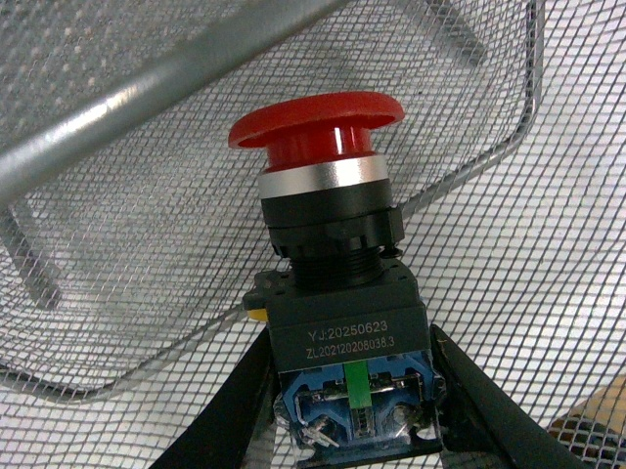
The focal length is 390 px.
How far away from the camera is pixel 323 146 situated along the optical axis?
78 mm

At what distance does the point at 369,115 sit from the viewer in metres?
0.076

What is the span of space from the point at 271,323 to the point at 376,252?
2.7 cm

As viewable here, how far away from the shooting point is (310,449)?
0.084 meters

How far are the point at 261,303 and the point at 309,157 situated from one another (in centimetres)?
3.2

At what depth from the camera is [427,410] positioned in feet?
0.271

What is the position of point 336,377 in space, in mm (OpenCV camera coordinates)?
(5, 29, 81)

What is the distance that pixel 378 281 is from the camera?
8.2cm

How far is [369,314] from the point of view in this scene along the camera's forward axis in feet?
0.261

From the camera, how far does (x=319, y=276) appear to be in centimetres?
8.2

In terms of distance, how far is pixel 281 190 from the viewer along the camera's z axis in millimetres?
80

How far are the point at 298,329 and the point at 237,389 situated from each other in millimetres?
16

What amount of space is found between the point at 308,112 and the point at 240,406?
56 millimetres

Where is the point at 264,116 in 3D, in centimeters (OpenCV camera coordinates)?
(-0.9, -2.4, 7.5)
